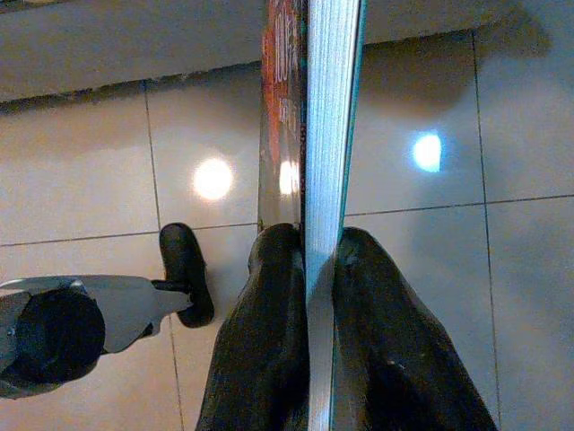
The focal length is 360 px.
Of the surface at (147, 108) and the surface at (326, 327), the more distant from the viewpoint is the surface at (147, 108).
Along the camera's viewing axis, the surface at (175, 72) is 56.5 cm out.
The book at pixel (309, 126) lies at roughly 7.9 cm from the camera.
